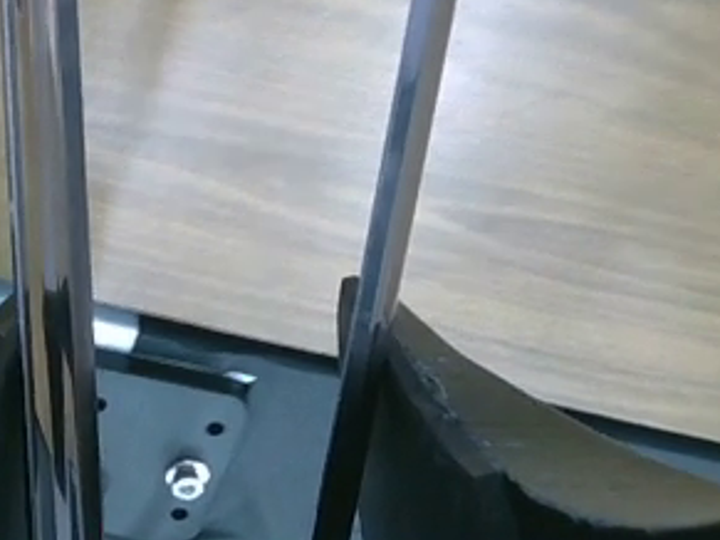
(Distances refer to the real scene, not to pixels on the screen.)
The distance separating the point at (619, 246) and the point at (644, 338) is roughly 4.0 centimetres.
The photo places the point at (619, 246) at a depth of 32.4 centimetres.
The photo places the point at (283, 372) at a depth of 32.4 centimetres.
From the point at (508, 226) to the point at (629, 194) it is 3.8 centimetres.
Relative to the camera, the point at (508, 226) sits at a depth of 31.1 centimetres.
